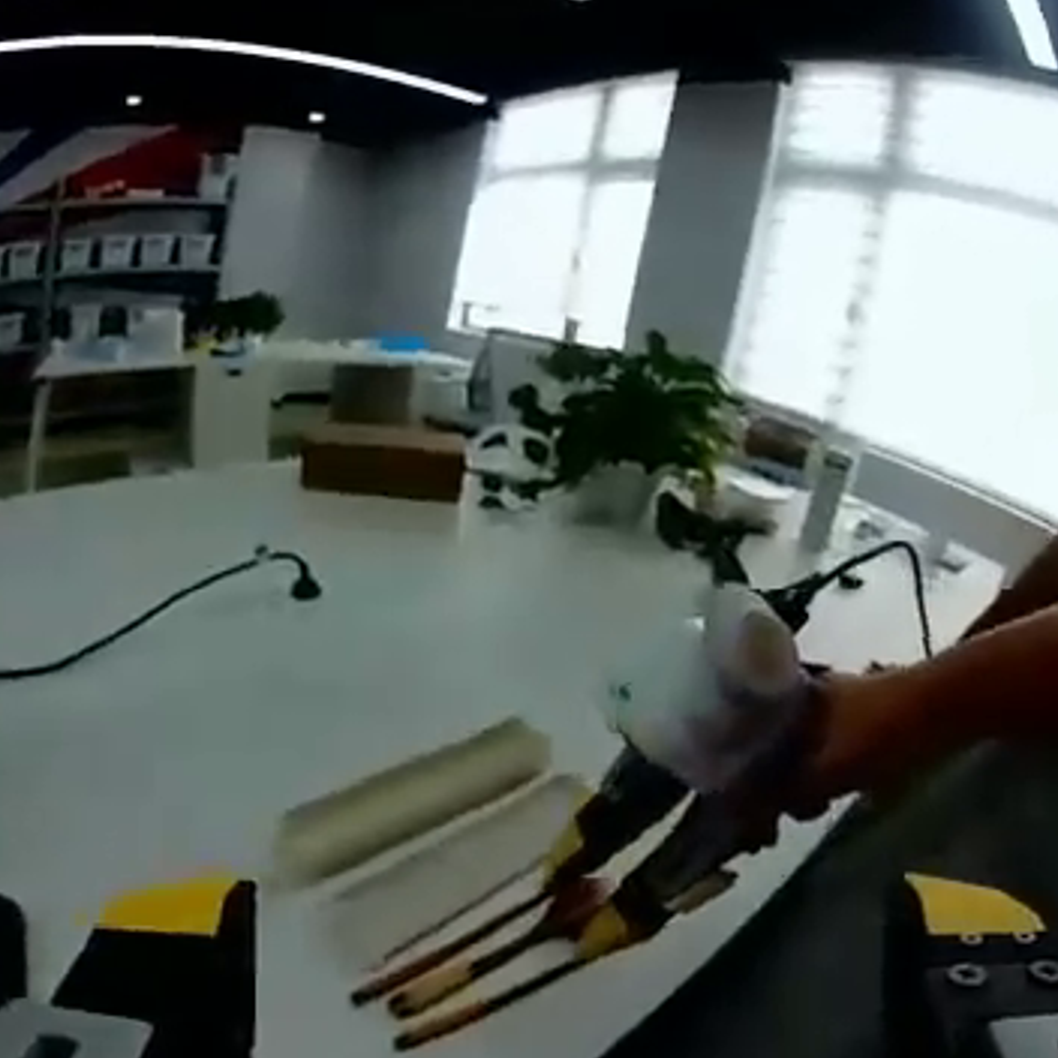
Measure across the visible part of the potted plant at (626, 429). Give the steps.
Physical span ≈ 32.2 cm
Opposite edges: (618, 353), (636, 520)
Apparent span = √((636 - 618)² + (520 - 353)²) = 168 px
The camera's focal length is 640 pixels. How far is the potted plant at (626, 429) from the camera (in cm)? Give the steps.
Distance = focal length × physical span / apparent span = 640 × 32.2 / 168 = 122.7 cm
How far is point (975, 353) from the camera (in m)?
2.10
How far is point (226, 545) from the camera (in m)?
0.79
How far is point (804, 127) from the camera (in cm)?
231.1
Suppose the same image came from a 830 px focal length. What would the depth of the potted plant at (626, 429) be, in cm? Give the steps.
Distance = focal length × physical span / apparent span = 830 × 32.2 / 168 = 159.1 cm
